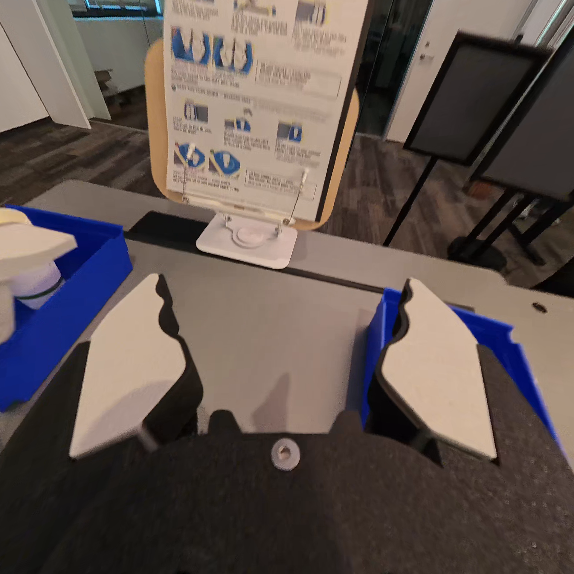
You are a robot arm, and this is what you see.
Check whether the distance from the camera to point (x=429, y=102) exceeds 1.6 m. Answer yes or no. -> no
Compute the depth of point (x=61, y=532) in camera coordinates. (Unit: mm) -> 41
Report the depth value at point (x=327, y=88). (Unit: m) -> 0.359
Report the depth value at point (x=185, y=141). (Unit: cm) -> 41.4
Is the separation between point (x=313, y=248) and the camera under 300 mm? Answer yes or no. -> no
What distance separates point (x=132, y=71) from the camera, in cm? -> 344.6
